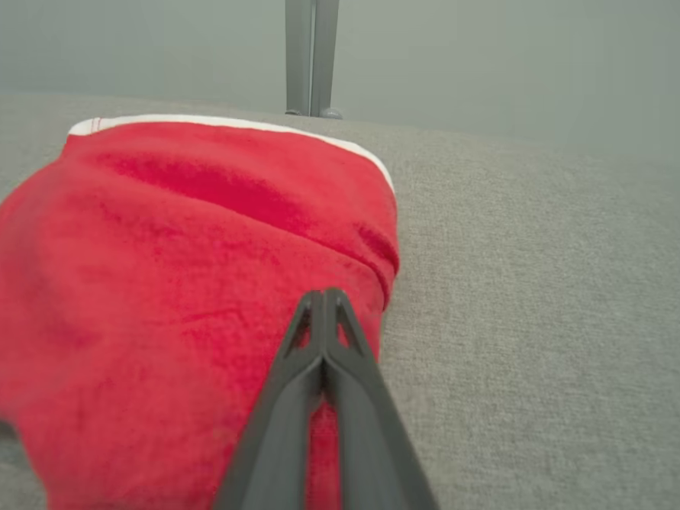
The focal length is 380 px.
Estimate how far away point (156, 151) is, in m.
0.14
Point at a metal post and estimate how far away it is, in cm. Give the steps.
Pixel: (310, 55)
Edge pixels: (286, 57), (334, 57)
Span in the image = 334 - 286 = 48 px
True span ~ 7.3 cm
Depth = focal length * true span / span in the image = 380 * 7.3 / 48 = 57.8 cm
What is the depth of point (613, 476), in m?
0.12
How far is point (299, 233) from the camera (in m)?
0.12
